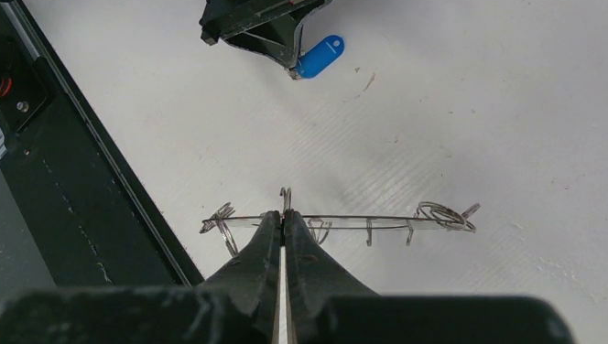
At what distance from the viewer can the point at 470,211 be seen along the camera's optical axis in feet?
1.009

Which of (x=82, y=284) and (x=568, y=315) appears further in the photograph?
(x=82, y=284)

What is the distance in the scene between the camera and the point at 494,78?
31.4 centimetres

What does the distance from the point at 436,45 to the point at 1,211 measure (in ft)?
1.704

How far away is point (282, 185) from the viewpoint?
35.6 cm

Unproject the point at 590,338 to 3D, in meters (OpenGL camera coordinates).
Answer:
(0.196, -0.115, -0.277)

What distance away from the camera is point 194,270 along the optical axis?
0.374m

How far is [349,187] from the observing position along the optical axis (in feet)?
1.108

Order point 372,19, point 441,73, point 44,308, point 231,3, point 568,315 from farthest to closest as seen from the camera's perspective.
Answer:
point 372,19 → point 441,73 → point 568,315 → point 231,3 → point 44,308

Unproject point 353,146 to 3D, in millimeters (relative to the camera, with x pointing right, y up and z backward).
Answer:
(42, 22, -341)

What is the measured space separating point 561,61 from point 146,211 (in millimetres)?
389

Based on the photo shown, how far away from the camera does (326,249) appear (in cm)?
33.8

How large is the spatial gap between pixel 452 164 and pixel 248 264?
260mm

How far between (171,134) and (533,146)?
322 millimetres

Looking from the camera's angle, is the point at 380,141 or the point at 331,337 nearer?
the point at 331,337

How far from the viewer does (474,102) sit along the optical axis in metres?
0.316

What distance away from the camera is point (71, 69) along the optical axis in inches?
17.86

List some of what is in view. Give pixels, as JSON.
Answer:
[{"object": "keyring", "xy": [321, 57]}]
